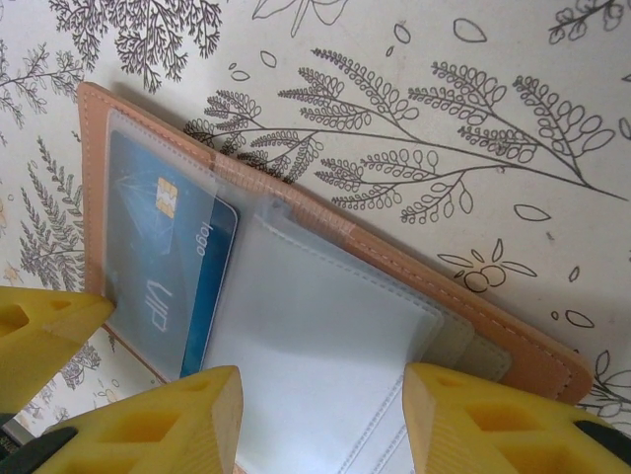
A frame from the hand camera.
Sweeping sideways from the photo's centre, which direction gets you to the blue credit card at pixel x=170, y=237 before you hit the edge, right or left?
left
If the image were rotated by two quarter turns, would the blue credit card at pixel x=170, y=237 sit on the right or left?
right
If I poke the brown cover at pixel x=546, y=369 on its left side, will it slide toward the centre of the photo?
no
